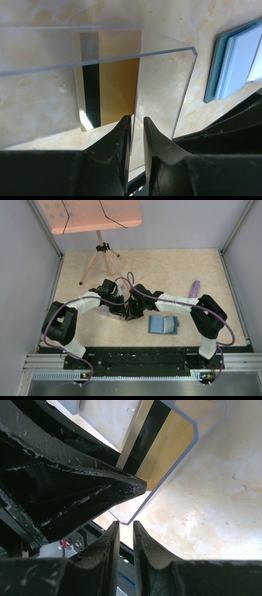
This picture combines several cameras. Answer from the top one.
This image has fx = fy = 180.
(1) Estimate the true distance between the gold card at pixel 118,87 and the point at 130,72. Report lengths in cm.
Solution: 1.7 cm
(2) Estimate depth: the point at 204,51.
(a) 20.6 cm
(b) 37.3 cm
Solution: (a) 20.6 cm
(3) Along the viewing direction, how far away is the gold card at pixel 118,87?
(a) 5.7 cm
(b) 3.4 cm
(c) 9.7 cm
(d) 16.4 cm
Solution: (d) 16.4 cm
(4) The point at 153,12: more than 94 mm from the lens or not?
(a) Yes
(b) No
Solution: (a) Yes
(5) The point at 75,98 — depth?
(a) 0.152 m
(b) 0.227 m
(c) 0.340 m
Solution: (a) 0.152 m
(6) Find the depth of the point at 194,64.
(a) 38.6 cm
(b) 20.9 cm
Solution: (b) 20.9 cm
